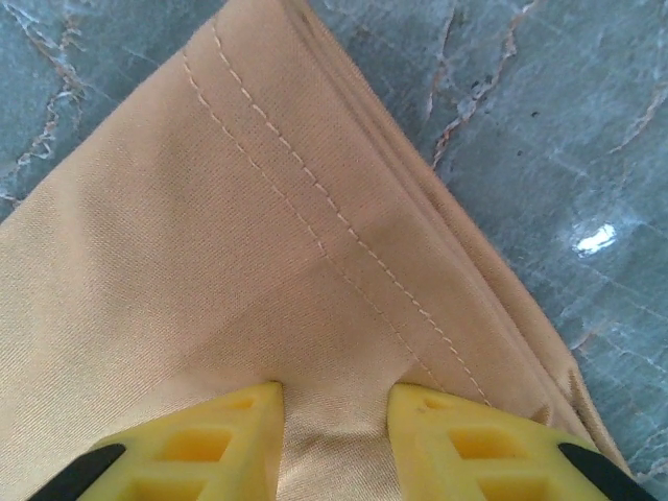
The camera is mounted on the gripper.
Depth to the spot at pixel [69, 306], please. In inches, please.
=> 3.3in
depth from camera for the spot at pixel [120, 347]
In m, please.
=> 0.085m
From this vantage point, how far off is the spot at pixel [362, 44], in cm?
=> 6.9cm
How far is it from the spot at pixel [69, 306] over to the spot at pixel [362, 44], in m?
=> 0.077m
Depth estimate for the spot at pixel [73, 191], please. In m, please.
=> 0.077m
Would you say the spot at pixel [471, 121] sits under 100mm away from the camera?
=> yes
